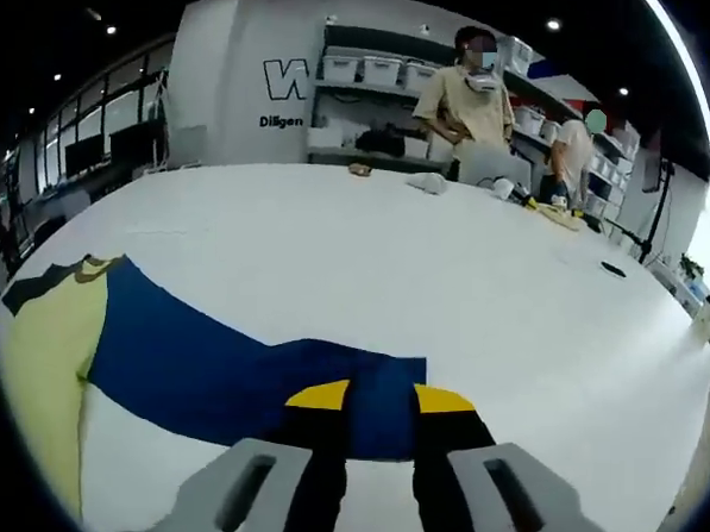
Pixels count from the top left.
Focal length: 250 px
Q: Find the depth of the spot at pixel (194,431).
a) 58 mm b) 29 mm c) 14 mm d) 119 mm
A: d
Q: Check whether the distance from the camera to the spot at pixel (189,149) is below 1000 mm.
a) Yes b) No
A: b
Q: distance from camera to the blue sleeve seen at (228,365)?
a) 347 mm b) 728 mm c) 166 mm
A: c
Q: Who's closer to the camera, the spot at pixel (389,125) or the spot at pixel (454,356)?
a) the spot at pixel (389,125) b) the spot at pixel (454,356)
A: b
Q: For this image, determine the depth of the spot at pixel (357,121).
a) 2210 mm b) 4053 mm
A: a
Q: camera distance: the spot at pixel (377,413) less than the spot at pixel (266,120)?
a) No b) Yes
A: b
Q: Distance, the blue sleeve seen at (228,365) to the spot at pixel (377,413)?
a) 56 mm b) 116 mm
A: b
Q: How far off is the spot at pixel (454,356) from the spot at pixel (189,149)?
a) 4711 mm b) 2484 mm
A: b
